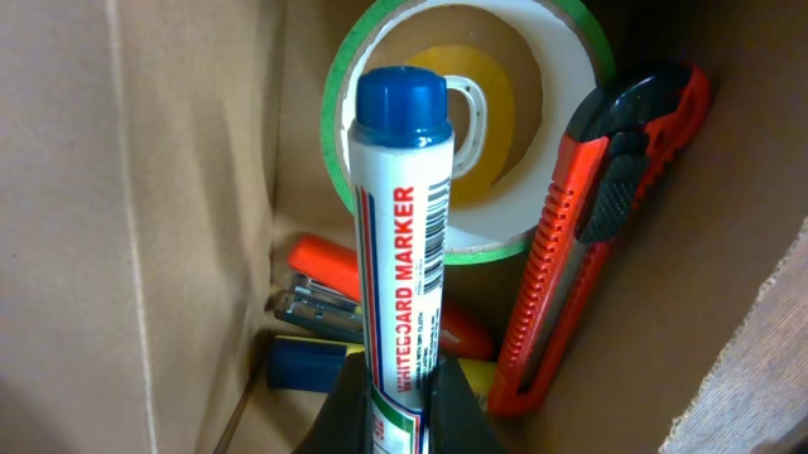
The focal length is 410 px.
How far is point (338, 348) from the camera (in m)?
0.180
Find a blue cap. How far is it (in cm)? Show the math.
Pixel: (402, 112)
Edge pixels: (356, 107), (446, 107)
Size in the image = 446 - 356 = 90 px
Physical size ≈ 1.3 cm
Depth = focal length × physical size / size in the image = 410 × 1.3 / 90 = 5.9 cm
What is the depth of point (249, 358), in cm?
17.6
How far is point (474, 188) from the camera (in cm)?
15.9
